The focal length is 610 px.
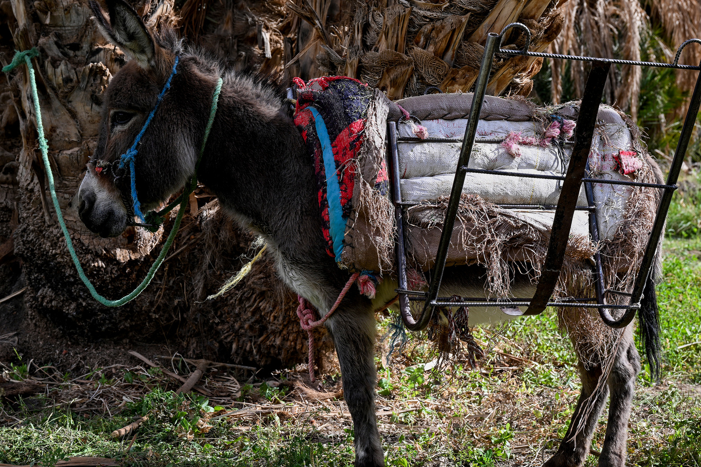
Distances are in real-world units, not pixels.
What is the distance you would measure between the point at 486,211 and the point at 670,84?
7910 millimetres

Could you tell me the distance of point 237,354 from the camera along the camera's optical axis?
154 inches

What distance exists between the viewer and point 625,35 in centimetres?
847

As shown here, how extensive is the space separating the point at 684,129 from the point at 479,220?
0.78 metres

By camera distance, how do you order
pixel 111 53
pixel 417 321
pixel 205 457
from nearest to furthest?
pixel 417 321 < pixel 205 457 < pixel 111 53

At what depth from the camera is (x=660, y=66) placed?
191 centimetres

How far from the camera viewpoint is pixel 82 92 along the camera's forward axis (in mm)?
3499

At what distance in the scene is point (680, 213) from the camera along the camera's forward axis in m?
7.96

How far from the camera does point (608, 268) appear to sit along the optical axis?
2594 mm

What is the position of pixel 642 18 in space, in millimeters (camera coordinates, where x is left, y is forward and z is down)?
(-4026, 8293, -2962)

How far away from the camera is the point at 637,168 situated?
2.56 metres

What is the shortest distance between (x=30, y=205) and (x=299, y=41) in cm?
199

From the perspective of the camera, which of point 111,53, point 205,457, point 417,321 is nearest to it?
point 417,321

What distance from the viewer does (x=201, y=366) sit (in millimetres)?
3789

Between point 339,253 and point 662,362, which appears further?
point 662,362

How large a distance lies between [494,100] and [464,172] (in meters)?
0.83

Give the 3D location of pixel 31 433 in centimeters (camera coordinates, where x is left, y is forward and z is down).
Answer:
(158, 303, 99)

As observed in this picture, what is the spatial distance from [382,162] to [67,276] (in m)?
2.34

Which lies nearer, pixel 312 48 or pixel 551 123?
pixel 551 123

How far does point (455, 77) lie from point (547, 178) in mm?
1203

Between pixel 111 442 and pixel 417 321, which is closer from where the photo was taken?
pixel 417 321

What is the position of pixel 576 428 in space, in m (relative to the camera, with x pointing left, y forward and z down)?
(-1.13, 3.02, 0.98)

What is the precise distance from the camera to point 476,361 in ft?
12.5
